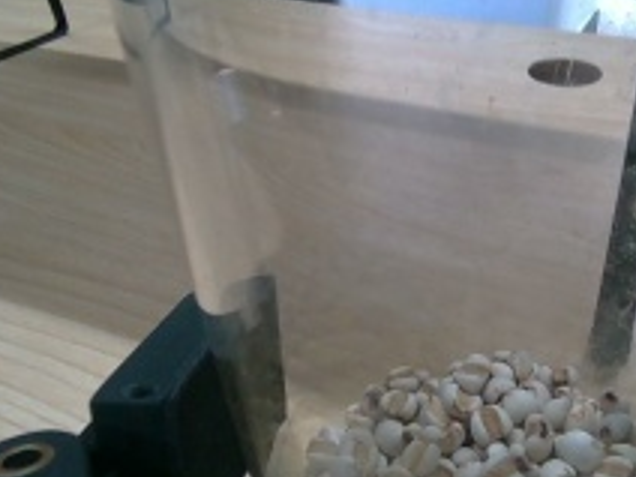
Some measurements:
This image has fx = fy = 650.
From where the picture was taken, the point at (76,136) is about 391 mm away.
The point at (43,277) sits 279 mm from the camera.
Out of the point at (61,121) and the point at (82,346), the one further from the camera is the point at (61,121).
